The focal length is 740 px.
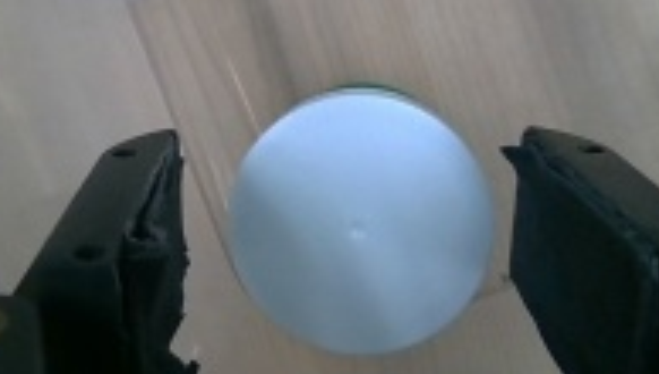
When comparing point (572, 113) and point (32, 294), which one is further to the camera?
point (572, 113)

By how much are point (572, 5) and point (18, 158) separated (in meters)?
0.130

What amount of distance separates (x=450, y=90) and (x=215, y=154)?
5.4 centimetres

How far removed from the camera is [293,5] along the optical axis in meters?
0.161

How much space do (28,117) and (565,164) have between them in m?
0.127

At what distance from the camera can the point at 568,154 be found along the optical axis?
0.093m

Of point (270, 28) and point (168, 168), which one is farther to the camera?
point (270, 28)

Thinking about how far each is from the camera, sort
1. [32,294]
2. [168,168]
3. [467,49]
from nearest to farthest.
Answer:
[32,294], [168,168], [467,49]

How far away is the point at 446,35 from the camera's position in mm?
161

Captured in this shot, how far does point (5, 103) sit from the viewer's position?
0.168m

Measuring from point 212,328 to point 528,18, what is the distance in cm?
10.0

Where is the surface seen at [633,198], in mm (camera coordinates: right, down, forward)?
(33, 1, 82)

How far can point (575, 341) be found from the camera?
8.6cm

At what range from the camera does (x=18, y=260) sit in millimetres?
174

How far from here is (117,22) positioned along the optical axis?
0.164 m

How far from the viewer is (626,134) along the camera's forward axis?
0.536 feet

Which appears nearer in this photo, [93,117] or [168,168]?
[168,168]

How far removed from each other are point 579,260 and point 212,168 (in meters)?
0.101

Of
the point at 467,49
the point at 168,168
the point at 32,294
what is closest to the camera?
the point at 32,294

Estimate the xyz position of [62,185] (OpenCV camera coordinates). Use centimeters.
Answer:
(-6.3, -0.1, 17.1)

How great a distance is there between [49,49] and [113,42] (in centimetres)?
1.6

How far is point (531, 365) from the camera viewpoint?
6.81 inches

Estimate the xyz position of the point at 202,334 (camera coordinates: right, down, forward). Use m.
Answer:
(-0.030, 0.034, 0.175)
